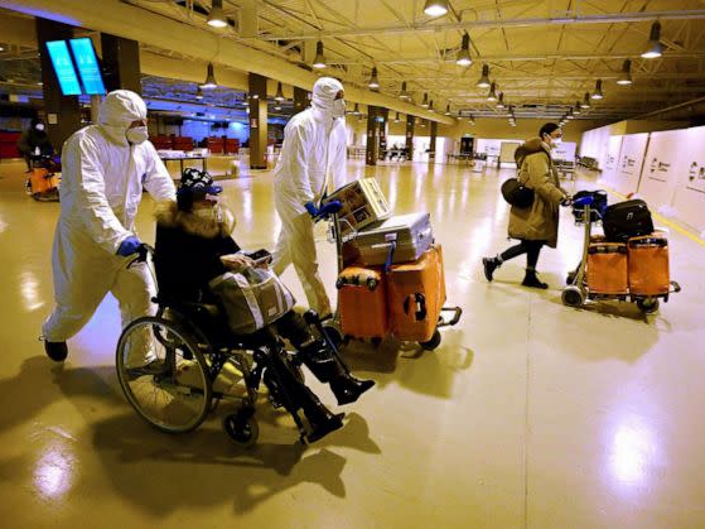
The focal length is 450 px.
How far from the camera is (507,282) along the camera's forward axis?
13.9ft

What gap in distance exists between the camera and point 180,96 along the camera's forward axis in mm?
25135

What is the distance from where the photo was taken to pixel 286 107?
32.3m

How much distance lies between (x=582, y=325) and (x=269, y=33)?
10118mm

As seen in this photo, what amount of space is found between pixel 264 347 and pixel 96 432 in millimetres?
870

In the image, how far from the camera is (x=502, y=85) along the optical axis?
18068 mm

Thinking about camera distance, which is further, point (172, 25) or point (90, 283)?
point (172, 25)

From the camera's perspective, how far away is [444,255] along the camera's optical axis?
16.3 ft

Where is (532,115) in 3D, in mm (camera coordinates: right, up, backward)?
(12819, 10594, -32152)

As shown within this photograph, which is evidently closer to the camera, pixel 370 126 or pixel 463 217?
pixel 463 217

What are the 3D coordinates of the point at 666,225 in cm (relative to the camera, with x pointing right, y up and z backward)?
(521, 65, -755)

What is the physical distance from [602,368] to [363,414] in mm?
1509

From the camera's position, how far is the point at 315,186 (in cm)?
305

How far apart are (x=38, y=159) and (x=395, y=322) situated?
8001mm

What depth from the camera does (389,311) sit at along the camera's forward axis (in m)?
2.51

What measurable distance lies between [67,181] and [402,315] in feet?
5.82

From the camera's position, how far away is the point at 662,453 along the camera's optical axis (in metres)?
1.94

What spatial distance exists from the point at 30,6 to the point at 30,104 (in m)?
18.5

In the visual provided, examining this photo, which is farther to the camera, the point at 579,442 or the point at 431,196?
the point at 431,196

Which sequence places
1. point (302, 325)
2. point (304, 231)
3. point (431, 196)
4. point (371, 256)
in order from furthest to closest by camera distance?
1. point (431, 196)
2. point (304, 231)
3. point (371, 256)
4. point (302, 325)

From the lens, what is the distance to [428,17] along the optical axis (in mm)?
8669

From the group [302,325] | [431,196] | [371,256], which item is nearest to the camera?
[302,325]

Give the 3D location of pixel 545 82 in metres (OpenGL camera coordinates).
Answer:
(7.31, 6.89, -17.16)
